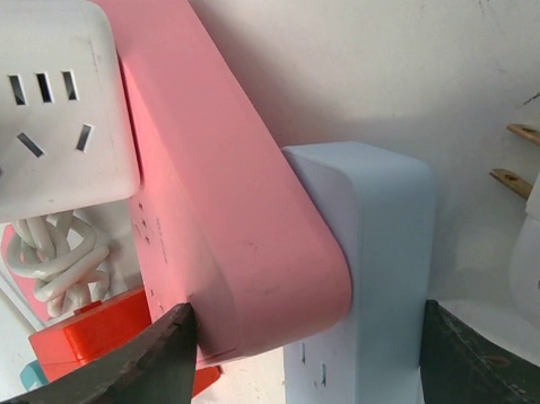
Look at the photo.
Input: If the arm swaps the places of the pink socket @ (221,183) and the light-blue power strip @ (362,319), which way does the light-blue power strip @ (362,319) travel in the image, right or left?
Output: Left.
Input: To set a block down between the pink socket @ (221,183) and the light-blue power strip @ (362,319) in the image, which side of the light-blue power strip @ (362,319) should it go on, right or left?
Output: Left.
